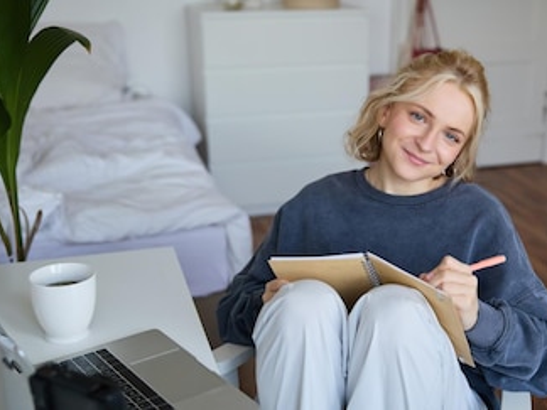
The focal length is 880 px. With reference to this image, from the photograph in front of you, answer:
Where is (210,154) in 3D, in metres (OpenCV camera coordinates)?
(-0.25, -0.20, 3.51)

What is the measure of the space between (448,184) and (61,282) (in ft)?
2.13

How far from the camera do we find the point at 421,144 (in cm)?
142

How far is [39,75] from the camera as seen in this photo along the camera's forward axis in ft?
4.87

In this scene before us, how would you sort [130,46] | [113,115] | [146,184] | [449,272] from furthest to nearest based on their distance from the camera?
[130,46]
[113,115]
[146,184]
[449,272]

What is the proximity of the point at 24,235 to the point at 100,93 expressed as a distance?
133cm

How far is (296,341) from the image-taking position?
119 centimetres

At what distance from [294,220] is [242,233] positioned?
809 mm

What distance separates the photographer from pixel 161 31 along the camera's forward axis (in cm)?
371

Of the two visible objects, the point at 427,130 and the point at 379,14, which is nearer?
the point at 427,130

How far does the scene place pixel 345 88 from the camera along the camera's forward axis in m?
3.53

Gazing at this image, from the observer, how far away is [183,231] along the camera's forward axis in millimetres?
2280

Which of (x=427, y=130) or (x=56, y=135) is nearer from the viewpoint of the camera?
(x=427, y=130)

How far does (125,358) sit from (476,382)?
58cm

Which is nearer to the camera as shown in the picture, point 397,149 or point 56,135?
point 397,149

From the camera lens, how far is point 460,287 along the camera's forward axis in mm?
1230

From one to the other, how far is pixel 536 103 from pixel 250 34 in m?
1.64

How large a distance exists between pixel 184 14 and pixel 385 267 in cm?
265

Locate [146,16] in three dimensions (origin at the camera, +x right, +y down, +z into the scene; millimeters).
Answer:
(-519, -775, 3676)

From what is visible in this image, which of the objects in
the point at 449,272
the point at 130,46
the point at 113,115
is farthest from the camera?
the point at 130,46

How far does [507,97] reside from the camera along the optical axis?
166 inches

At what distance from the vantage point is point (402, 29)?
3.94 meters

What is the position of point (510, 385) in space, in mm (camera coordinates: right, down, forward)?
(359, 274, 1309)
